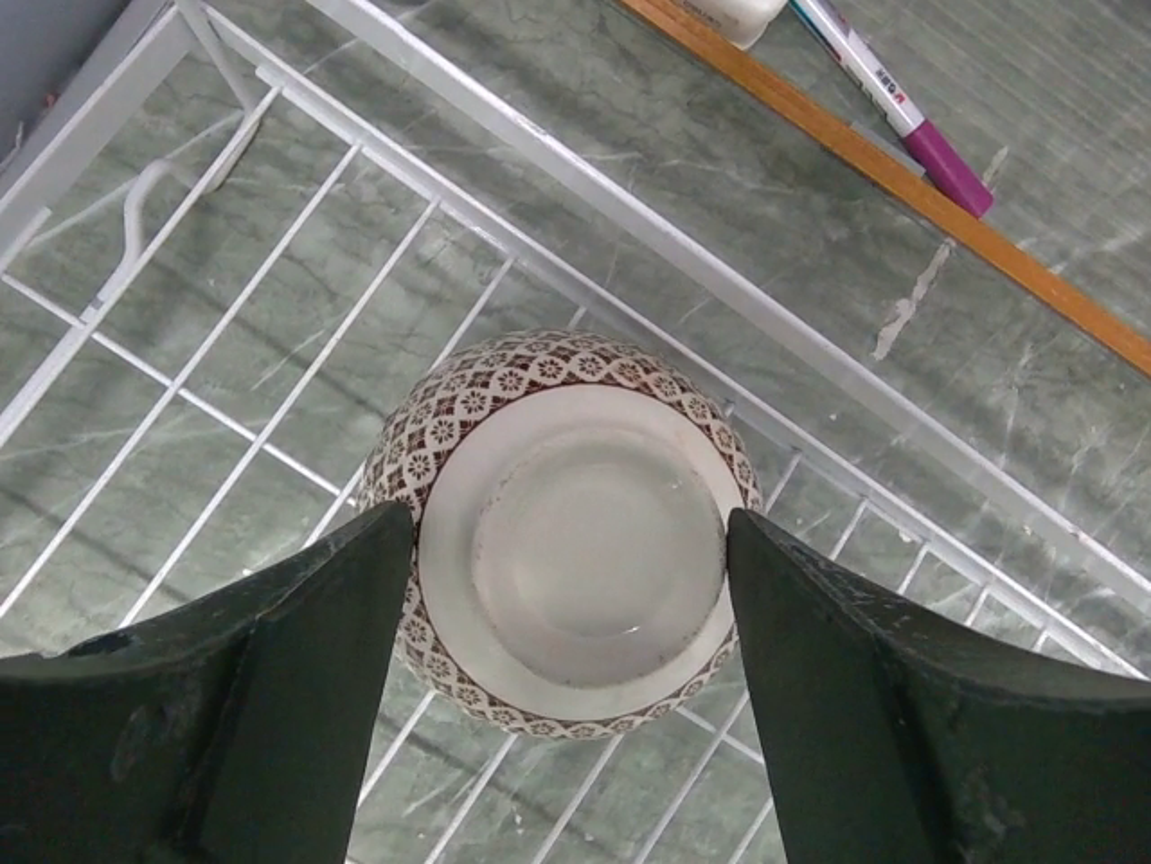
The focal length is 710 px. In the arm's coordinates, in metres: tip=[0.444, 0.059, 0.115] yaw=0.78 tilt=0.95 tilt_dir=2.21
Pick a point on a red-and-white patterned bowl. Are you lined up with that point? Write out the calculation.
Red-and-white patterned bowl: pixel (569, 476)
Going straight down, the gripper lands at: (579, 525)
Error right in the picture ≈ -0.004 m
Error up in the picture ≈ 0.011 m
Picture right, in the arm's axes = (cos(yaw), sin(yaw)) = (cos(0.78), sin(0.78)) = (0.711, 0.703)
Picture up, in the arm's axes = (-sin(yaw), cos(yaw)) = (-0.703, 0.711)
Move = error right · picture right + error up · picture up = -0.004 · (0.711, 0.703) + 0.011 · (-0.703, 0.711) = (-0.011, 0.005) m
Goal = tip + move = (0.444, 0.059) + (-0.011, 0.005) = (0.433, 0.064) m
Distance to move = √((-0.011)² + 0.005²) = 0.012 m
Lined up (within 0.02 m)? 0.012 < 0.02, so yes
